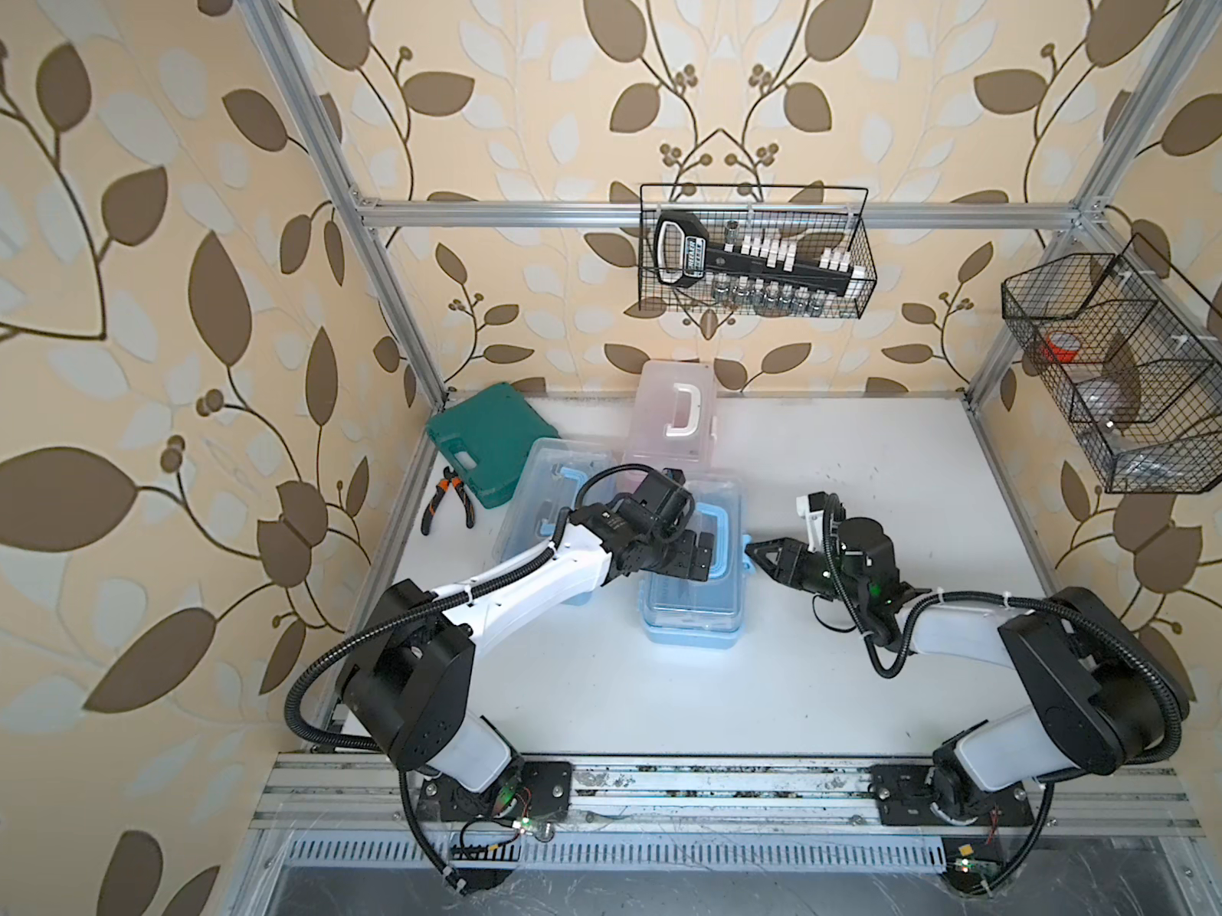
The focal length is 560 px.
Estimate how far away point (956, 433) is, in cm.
116.3
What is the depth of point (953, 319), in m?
1.11
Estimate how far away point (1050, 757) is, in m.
0.52
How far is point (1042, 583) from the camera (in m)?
0.96
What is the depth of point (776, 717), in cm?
81.8
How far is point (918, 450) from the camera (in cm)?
113.3
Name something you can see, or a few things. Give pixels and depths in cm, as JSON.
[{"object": "green plastic tool case", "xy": [489, 433], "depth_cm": 109.2}, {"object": "red tape roll", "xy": [1059, 346], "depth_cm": 82.2}]
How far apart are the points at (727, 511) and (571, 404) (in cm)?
49.0
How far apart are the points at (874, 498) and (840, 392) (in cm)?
29.5
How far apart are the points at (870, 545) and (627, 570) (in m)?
0.30
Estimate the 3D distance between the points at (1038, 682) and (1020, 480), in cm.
79.0
